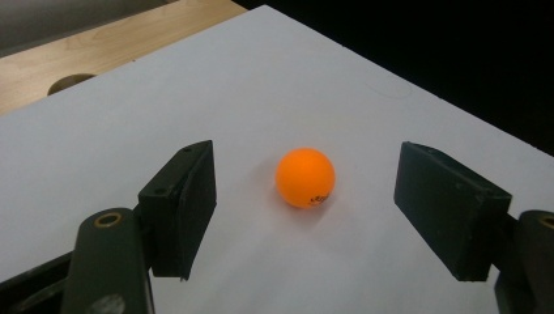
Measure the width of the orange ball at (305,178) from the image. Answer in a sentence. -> For the orange ball at (305,178), the width is 39 mm.
